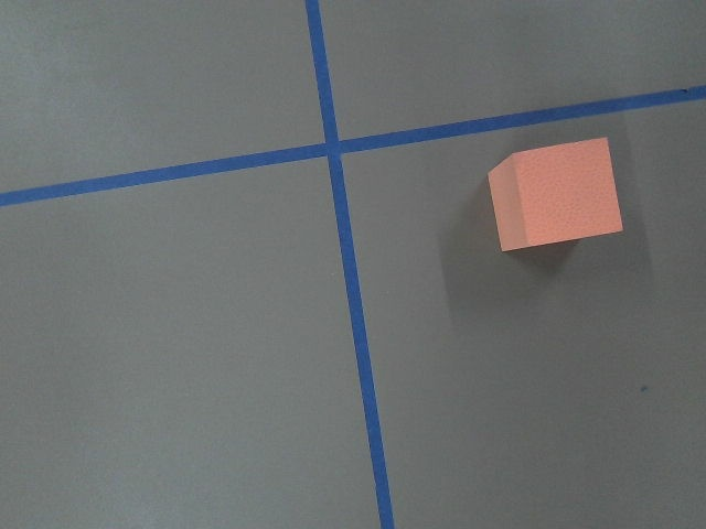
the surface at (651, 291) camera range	384 mm
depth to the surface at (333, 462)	390 mm
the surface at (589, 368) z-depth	385 mm
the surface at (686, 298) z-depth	383 mm
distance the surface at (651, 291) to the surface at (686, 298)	27 mm
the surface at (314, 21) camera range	391 mm
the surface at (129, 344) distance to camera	395 mm
